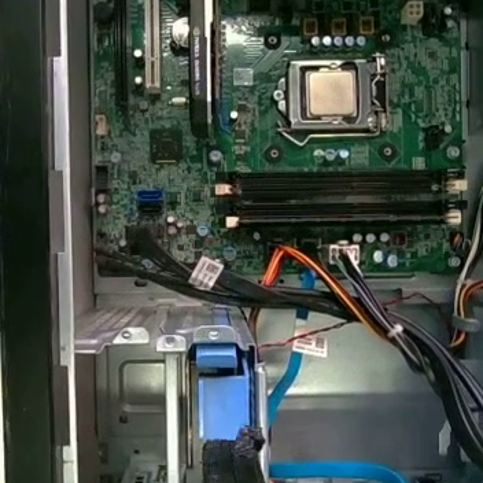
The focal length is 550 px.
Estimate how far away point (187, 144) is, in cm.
35.9
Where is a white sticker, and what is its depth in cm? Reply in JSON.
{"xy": [205, 275], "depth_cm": 29.1}
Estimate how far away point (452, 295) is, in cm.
36.3
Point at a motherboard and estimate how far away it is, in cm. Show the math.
Position in the image: (277, 52)
Edge pixels: (92, 95), (463, 95)
Size in the image = 463 - 92 = 371 px
Physical size ≈ 24.4 cm
Distance = focal length × physical size / size in the image = 550 × 24.4 / 371 = 36.2 cm
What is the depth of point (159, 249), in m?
0.304
